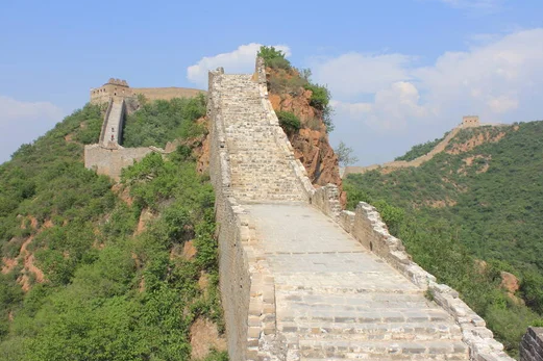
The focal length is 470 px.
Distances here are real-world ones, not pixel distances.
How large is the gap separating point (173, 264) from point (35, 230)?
1412 centimetres

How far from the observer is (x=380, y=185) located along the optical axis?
51.3 m

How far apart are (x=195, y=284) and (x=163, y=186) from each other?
19.9 feet

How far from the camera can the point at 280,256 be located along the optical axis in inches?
363

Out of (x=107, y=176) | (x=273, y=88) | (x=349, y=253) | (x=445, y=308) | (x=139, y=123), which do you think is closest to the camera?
(x=445, y=308)

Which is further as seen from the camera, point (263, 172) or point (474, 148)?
point (474, 148)

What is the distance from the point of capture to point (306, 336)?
657cm

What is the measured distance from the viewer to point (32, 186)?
27.8 meters

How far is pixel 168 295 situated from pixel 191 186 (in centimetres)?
499

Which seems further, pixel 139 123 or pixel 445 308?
pixel 139 123

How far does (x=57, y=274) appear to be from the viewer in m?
19.7

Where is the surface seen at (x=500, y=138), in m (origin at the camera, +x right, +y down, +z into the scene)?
(27.82, -5.07, 58.01)

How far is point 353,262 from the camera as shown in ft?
29.7

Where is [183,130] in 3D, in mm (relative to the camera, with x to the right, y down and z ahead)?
(-3664, -2094, 19739)

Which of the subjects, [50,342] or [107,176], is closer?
[50,342]

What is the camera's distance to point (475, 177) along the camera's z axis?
5265cm

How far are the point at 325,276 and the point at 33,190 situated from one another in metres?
24.7

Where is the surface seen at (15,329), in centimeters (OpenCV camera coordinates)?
(-971, 564, 1784)

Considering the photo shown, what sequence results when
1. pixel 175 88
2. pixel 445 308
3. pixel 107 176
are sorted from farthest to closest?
pixel 175 88, pixel 107 176, pixel 445 308

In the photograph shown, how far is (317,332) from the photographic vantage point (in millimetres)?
6606

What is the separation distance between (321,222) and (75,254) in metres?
12.5

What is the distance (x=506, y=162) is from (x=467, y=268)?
37.1 meters

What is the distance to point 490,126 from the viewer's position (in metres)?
62.0
